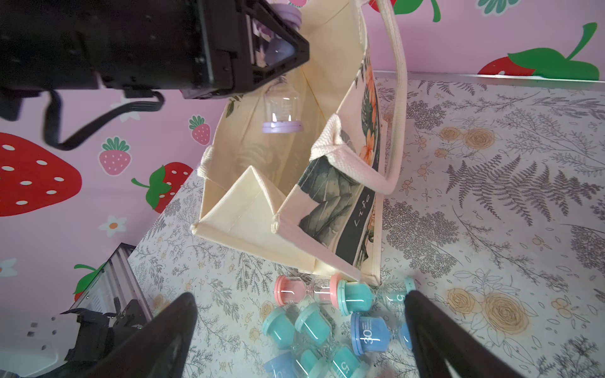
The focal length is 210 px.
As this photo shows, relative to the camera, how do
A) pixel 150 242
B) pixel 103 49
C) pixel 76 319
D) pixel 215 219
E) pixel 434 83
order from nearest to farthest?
pixel 103 49 < pixel 215 219 < pixel 76 319 < pixel 434 83 < pixel 150 242

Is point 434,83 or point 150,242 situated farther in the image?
point 150,242

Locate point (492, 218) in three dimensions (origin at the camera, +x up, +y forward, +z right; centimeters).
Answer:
(-4.3, 29.4, 26.9)

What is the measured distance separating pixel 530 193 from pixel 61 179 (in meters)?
0.92

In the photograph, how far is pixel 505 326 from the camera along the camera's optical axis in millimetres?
244

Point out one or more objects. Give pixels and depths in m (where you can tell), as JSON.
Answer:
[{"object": "purple hourglass", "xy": [280, 108]}, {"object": "canvas bag", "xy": [330, 183], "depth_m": 0.176}, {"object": "cream handle", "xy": [398, 98]}]

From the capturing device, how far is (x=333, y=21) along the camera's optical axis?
26.0 centimetres

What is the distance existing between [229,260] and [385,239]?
0.32m

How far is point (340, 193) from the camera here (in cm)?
19.8

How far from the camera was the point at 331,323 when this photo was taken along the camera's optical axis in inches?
12.66

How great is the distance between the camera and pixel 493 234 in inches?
11.25

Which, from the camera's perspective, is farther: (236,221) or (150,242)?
(150,242)

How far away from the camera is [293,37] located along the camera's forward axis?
0.16 metres

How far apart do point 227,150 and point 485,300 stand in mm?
350

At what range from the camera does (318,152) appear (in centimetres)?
14.4

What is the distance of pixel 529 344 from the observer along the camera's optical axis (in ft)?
0.76

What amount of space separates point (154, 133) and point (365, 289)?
0.67m

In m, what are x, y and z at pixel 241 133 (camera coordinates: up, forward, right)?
(0.055, 0.243, -0.065)
